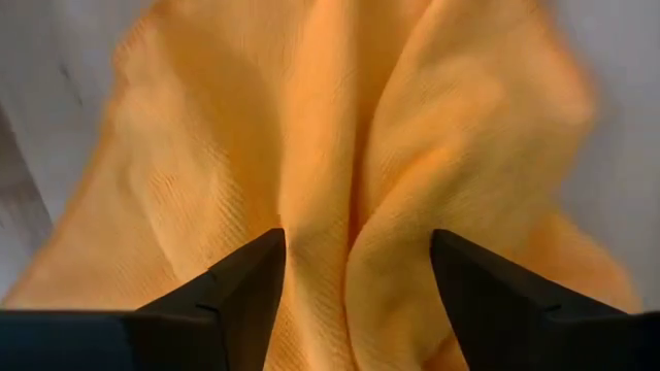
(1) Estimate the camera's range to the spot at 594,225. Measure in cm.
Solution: 14.8 cm
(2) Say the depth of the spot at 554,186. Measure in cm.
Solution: 12.1 cm
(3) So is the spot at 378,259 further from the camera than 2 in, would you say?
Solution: yep
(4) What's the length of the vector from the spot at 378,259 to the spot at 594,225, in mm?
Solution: 110 mm
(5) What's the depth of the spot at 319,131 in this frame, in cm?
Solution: 11.5 cm
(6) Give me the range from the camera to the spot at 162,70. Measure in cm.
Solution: 11.8 cm
